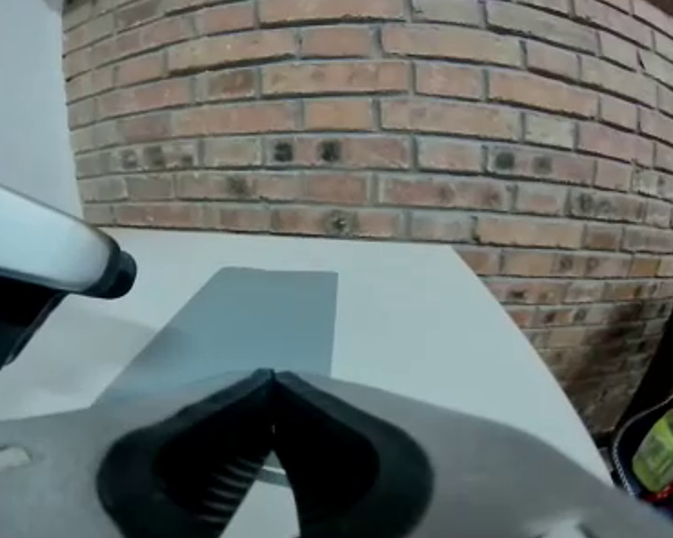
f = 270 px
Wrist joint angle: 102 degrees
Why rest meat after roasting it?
Resting lets the juices settle so less is lost when the meat is cut.
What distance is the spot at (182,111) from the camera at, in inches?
15.2
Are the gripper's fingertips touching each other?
Yes, the gripper's fingertips are touching each other.
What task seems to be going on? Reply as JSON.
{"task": "unclear; the gripper is held over a white surface with its jaws closed and empty"}
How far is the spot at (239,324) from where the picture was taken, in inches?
10.3
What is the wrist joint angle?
102 degrees
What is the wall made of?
The wall is made of bricks.
